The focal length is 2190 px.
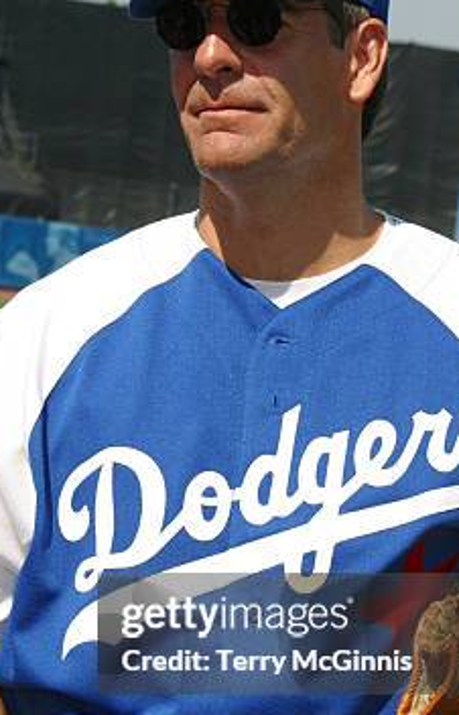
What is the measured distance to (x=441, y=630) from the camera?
2.96 metres

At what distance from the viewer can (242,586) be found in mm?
2988

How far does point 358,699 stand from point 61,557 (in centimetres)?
45

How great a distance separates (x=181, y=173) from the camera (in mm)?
64503

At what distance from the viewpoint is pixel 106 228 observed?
57.7 meters

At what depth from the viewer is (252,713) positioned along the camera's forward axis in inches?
114

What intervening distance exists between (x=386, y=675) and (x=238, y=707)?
0.21 metres

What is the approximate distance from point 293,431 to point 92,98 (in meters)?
62.4

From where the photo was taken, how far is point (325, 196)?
10.3 feet

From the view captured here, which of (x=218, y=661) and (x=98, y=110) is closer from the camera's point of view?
(x=218, y=661)

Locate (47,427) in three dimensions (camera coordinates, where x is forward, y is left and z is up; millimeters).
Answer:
(3000, 249, -96)

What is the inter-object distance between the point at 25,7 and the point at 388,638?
207ft

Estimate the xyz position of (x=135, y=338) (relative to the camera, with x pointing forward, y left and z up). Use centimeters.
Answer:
(306, 13, 3)

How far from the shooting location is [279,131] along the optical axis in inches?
120

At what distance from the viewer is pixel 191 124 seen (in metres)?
3.06

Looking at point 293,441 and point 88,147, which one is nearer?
point 293,441

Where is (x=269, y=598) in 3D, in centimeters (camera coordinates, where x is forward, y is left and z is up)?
(299, -5, -33)

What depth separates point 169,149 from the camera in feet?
213

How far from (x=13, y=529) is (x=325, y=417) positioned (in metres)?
0.46

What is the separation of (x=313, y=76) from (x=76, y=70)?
62.5m

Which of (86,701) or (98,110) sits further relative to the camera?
(98,110)
